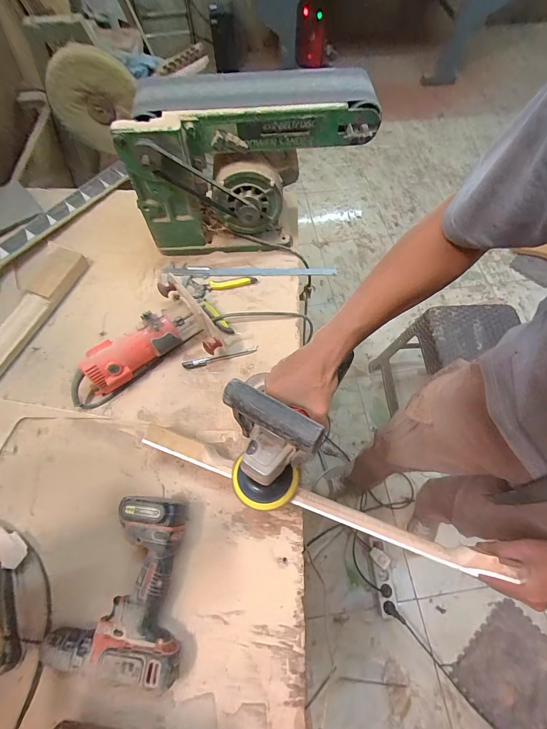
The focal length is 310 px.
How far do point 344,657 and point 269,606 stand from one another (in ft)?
2.574

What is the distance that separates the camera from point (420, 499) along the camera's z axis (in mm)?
1026

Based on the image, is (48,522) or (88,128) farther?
(88,128)

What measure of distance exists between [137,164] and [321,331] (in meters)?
0.415

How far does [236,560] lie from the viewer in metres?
0.464

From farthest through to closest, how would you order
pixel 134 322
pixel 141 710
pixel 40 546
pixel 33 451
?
pixel 134 322 → pixel 33 451 → pixel 40 546 → pixel 141 710

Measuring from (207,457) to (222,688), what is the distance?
294 millimetres

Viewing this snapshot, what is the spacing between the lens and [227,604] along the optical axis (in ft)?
1.446

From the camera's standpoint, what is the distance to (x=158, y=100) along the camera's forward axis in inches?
19.59

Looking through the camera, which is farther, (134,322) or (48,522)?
(134,322)

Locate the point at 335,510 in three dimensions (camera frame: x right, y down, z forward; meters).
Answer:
(0.090, 0.210, 0.445)

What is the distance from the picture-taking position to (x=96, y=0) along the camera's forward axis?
5.018 feet

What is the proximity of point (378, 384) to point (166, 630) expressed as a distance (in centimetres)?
112.0

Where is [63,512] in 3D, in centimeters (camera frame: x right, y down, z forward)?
(-33.3, 23.4, 48.9)

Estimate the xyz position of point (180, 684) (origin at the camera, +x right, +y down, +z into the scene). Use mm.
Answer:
(-123, 422, 407)

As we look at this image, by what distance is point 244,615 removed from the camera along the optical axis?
43.4 centimetres

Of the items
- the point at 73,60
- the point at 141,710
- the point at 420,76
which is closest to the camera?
the point at 141,710

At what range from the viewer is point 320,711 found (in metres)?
0.876

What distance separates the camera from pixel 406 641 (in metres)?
0.963

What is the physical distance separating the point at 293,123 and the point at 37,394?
2.135ft

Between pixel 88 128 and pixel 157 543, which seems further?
pixel 88 128

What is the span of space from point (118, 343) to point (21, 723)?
0.509 meters

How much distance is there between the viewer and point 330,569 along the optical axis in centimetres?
102.2
